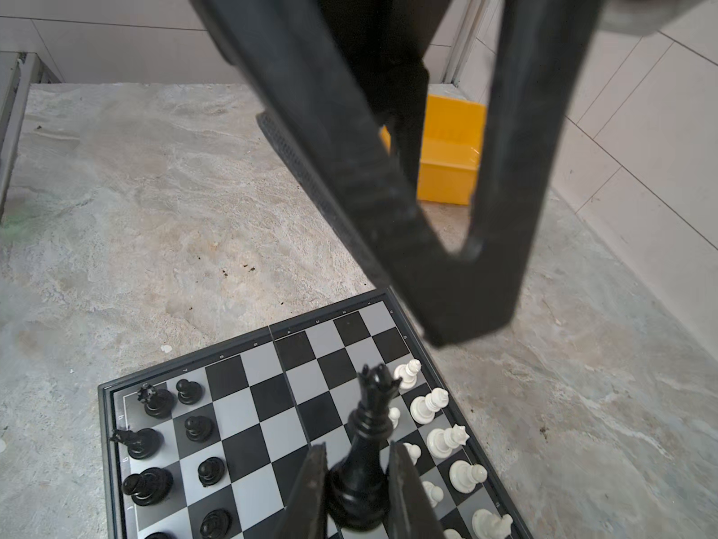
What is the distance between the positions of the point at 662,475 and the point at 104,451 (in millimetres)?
472

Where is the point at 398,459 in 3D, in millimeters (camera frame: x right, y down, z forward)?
(11, 49, 80)

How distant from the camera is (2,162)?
0.34 m

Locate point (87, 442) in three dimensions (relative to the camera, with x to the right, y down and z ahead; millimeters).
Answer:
(-198, 117, 211)

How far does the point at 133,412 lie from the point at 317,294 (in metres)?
0.17

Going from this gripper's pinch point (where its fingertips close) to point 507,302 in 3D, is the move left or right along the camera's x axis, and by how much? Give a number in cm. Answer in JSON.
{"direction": "right", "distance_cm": 2.7}

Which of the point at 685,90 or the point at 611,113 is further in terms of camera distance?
the point at 611,113

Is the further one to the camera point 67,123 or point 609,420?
point 67,123

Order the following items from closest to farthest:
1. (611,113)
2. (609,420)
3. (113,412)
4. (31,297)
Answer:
(113,412) < (31,297) < (609,420) < (611,113)

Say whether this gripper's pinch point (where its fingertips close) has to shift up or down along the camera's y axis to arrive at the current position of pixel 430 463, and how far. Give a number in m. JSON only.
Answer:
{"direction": "down", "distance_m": 0.084}

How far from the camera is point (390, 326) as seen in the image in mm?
286

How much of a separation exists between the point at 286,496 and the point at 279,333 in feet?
0.38

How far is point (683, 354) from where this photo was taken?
0.37 metres

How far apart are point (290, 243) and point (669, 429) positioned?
0.45m

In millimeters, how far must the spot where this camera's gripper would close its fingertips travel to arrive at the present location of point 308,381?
161

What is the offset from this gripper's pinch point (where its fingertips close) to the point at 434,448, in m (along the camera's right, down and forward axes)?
(0.059, 0.074, 0.135)

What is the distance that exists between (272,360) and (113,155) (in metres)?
0.33

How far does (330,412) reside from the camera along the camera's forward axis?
0.764ft

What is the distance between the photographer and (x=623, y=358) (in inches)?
13.56

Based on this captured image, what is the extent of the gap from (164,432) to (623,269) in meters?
0.58

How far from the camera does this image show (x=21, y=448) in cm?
20.3

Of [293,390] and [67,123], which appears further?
[67,123]

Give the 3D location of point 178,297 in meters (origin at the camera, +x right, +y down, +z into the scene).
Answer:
(-0.173, 0.026, 0.287)

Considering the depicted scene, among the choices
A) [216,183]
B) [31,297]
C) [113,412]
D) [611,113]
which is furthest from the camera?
[611,113]

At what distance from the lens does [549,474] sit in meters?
0.26

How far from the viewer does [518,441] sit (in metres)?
0.27

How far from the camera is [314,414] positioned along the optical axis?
0.23 m
